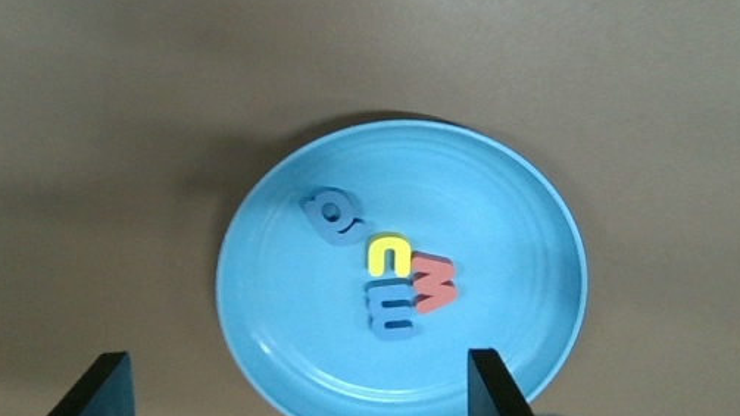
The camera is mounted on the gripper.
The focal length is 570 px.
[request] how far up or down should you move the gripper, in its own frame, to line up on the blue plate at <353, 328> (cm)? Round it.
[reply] 6 down
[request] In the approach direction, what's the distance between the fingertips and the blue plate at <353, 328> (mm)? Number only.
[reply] 160
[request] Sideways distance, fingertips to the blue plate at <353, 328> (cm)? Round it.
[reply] 2 right
